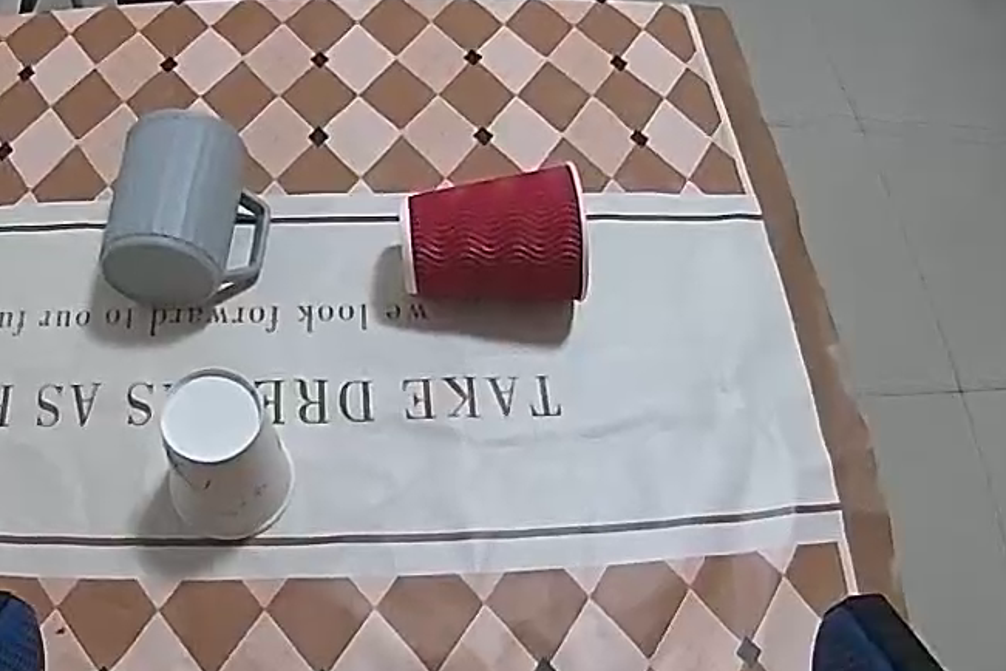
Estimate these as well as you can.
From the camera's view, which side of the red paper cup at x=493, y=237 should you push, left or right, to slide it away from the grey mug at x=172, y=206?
Left.
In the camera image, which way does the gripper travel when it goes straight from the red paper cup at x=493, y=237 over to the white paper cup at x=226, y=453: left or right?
Left.
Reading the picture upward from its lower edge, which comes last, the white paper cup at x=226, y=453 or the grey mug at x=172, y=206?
The grey mug.
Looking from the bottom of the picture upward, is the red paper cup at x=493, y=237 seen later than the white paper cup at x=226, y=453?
Yes.
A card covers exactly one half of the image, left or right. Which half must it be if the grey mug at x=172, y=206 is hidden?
Left.
